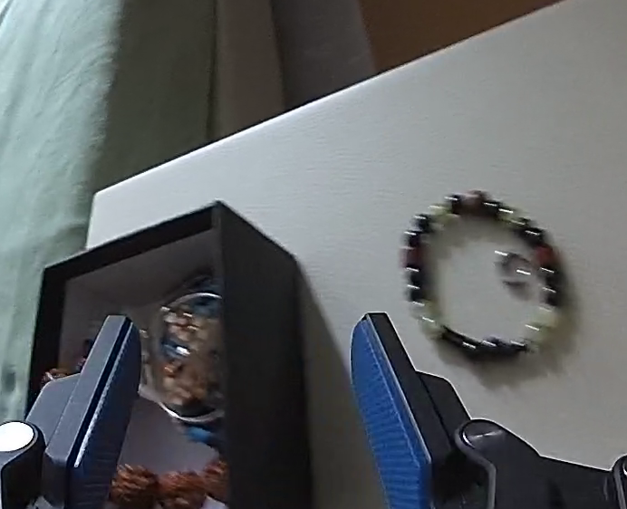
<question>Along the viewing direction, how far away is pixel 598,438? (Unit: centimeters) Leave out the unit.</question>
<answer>15.9</answer>
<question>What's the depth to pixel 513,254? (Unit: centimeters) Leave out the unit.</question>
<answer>19.7</answer>
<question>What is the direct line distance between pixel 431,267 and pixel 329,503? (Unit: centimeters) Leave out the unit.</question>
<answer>9.7</answer>
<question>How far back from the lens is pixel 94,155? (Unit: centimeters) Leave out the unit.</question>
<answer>38.0</answer>
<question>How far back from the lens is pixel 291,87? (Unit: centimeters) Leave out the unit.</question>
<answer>92.6</answer>
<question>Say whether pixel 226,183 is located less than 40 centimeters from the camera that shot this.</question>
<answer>yes</answer>
